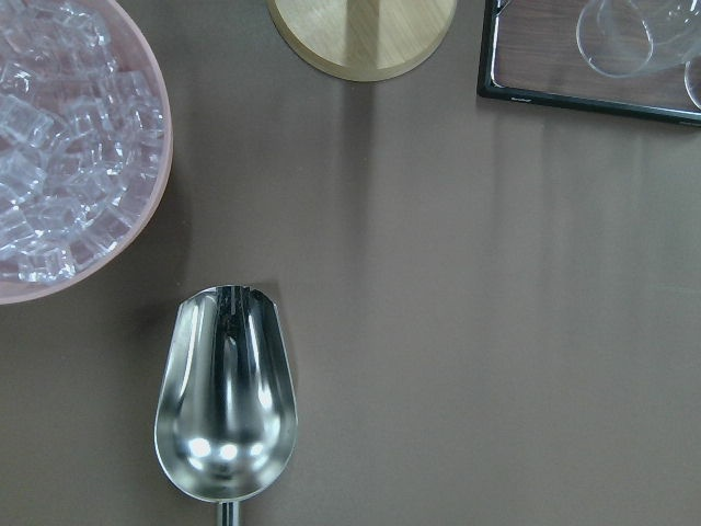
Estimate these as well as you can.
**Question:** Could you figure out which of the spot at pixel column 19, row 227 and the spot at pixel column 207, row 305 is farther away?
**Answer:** spot at pixel column 207, row 305

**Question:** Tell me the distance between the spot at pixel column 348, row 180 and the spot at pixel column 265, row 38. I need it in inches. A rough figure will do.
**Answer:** 5

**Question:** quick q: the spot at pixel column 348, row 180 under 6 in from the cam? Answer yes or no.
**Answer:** No

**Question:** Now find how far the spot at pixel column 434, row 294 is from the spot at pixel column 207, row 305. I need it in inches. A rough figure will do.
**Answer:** 7

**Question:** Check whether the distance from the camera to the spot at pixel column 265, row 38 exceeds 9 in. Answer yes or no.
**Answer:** Yes

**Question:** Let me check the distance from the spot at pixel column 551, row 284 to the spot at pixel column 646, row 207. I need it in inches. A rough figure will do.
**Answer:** 4

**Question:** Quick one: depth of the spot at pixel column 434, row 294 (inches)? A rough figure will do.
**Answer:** 16

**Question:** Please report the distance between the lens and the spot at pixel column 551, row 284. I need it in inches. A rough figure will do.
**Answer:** 16

